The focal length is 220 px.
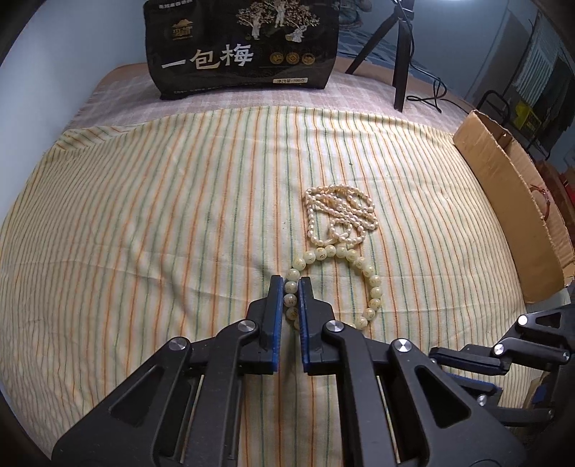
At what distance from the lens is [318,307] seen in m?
0.092

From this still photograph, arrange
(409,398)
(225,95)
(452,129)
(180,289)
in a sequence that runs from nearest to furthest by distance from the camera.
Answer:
(409,398) → (180,289) → (225,95) → (452,129)

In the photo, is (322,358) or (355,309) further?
(355,309)

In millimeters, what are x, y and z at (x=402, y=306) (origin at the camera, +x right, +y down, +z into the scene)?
(76, 53, 126)

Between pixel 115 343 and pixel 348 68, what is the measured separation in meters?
0.478

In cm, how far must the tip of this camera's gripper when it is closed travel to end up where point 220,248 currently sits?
4.7

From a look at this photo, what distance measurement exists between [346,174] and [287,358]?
14.6 cm

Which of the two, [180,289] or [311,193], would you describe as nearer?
[180,289]

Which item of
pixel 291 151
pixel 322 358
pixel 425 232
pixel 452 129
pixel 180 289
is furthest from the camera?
pixel 452 129

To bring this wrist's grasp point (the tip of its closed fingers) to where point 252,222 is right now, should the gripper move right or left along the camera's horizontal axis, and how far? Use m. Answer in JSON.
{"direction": "left", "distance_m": 0.024}

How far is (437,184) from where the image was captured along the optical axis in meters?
0.192

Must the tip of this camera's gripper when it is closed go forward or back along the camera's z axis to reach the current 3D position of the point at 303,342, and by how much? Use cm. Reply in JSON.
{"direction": "back", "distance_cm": 5.8}

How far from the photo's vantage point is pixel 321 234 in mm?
148

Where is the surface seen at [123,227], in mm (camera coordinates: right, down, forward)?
(-119, 1, 128)

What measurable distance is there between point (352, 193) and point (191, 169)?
0.130 meters

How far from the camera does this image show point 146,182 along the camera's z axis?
0.493ft

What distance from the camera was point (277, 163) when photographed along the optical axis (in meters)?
0.174

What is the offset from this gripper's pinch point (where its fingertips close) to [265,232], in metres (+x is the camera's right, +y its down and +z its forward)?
(-0.014, -0.031, 0.013)

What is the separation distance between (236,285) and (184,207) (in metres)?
0.067

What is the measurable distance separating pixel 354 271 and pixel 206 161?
14.0 cm

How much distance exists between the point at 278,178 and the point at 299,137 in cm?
5.5

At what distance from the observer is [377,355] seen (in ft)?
0.210

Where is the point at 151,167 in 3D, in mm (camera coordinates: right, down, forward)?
(-116, -50, 158)

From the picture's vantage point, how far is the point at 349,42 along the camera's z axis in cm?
59.6

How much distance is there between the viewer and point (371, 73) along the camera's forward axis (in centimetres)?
34.6

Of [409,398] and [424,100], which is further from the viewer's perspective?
[424,100]

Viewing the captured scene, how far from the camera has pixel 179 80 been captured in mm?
207
